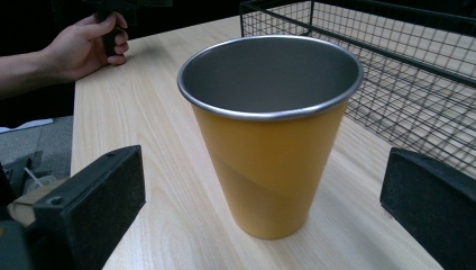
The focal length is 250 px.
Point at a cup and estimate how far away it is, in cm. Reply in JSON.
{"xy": [268, 87], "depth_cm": 16.3}
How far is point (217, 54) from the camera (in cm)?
14.5
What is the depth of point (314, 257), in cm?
15.5
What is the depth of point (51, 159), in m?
1.25
